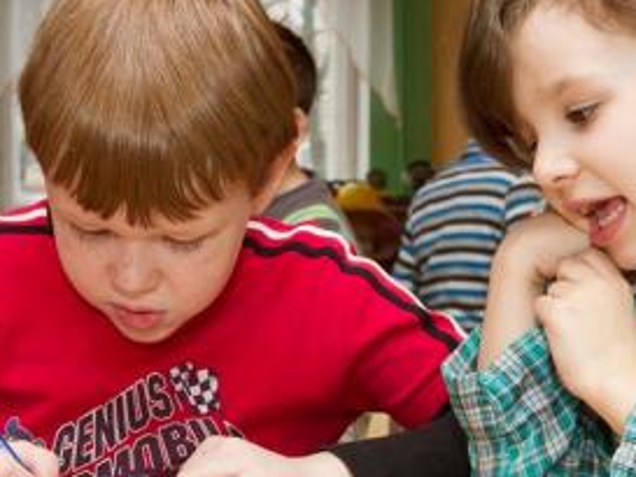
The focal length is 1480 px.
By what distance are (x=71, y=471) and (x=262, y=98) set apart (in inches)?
14.7

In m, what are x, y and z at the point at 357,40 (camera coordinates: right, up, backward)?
(0.20, 1.01, -7.63)

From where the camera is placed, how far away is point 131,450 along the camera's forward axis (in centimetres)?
126

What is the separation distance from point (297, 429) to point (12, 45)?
20.1 feet

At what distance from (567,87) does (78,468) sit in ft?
1.74

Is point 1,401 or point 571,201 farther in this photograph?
point 1,401

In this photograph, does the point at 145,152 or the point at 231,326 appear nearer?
the point at 145,152

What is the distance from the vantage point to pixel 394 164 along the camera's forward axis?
7.80 m

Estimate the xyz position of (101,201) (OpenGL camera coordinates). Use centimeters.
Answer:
(-16, 3, -108)

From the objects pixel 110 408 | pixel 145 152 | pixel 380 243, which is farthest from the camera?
pixel 380 243

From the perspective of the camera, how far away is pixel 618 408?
0.99 metres

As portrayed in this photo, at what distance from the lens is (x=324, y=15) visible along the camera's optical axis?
297 inches

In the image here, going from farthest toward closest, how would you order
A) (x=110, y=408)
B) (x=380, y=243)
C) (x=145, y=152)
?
(x=380, y=243), (x=110, y=408), (x=145, y=152)

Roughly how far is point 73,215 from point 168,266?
0.26 feet

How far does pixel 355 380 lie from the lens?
1.31 meters

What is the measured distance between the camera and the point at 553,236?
1.17 m

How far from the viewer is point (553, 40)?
3.52 feet

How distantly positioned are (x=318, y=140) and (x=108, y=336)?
6.42 meters

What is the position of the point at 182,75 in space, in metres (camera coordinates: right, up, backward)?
(-0.10, 0.12, -1.10)

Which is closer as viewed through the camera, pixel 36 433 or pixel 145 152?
pixel 145 152

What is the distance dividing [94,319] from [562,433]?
0.42 m

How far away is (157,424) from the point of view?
1268 mm

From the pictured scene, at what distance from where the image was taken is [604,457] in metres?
1.16
